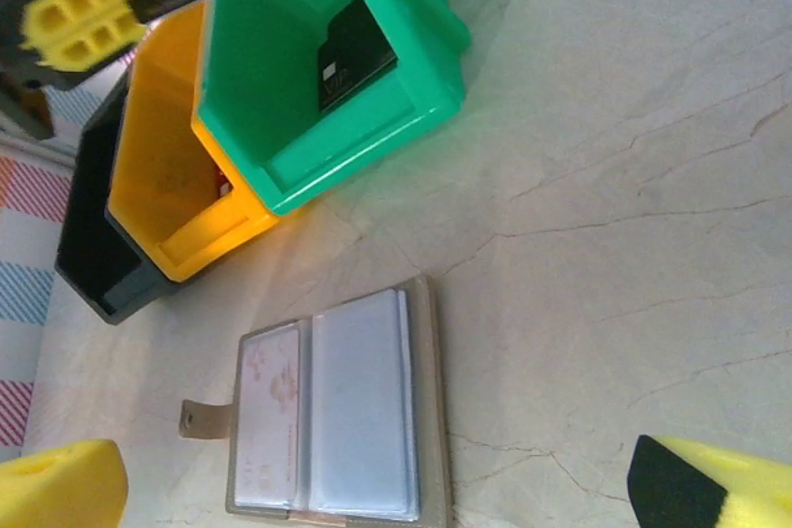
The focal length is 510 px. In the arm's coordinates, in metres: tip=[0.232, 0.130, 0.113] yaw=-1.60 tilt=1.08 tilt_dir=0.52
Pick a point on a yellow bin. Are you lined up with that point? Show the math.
Yellow bin: at (183, 194)
Spot straight below the gripper: (603, 470)
Offset right in the image: about -0.256 m
Offset up in the image: about 0.194 m
Image right, in the arm's axes = (cos(yaw), sin(yaw)) = (cos(-1.60), sin(-1.60)) = (-0.029, -1.000)
Image up, in the arm's axes = (-sin(yaw), cos(yaw)) = (1.000, -0.029)
Move = offset right * image right + offset up * image up = -0.256 * (-0.029, -1.000) + 0.194 * (1.000, -0.029) = (0.201, 0.250) m
Target = tip + move = (0.232, 0.130) + (0.201, 0.250) = (0.433, 0.380) m
Distance to move = sqrt(0.201^2 + 0.250^2) = 0.321 m
Lined up (within 0.02 m)? 0.321 >= 0.02, so no
